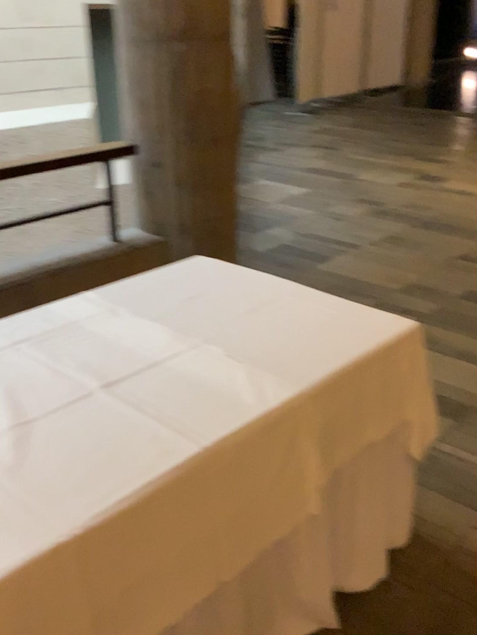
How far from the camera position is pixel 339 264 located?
171 inches

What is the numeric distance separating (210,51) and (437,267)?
197cm

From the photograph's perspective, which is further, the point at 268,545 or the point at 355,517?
the point at 355,517

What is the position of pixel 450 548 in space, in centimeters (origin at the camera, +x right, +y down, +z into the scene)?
(64, 71, 207)

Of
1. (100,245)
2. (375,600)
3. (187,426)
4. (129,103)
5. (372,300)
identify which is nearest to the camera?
(187,426)

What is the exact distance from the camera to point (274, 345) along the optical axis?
5.59 feet

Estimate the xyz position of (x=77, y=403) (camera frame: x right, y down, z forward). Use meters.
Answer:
(-0.34, 0.18, 1.46)

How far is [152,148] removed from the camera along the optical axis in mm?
3195

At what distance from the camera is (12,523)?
112cm

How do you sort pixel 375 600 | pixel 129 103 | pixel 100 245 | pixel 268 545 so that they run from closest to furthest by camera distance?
1. pixel 268 545
2. pixel 375 600
3. pixel 129 103
4. pixel 100 245

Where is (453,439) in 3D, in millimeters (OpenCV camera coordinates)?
(813, 462, 2579)

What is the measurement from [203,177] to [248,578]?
2200 millimetres

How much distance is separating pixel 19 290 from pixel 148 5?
4.37 feet

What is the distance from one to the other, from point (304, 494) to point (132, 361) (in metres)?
0.52

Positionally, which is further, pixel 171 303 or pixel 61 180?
pixel 61 180

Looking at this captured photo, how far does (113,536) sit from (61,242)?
2.18 metres

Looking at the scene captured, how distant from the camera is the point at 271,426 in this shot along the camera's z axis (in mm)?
1502

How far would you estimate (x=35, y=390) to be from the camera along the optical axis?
1.51m

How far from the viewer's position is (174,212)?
132 inches

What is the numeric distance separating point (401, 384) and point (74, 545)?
110 cm

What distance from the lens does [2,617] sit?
40.9 inches

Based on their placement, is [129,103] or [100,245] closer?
[129,103]

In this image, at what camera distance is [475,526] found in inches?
84.8
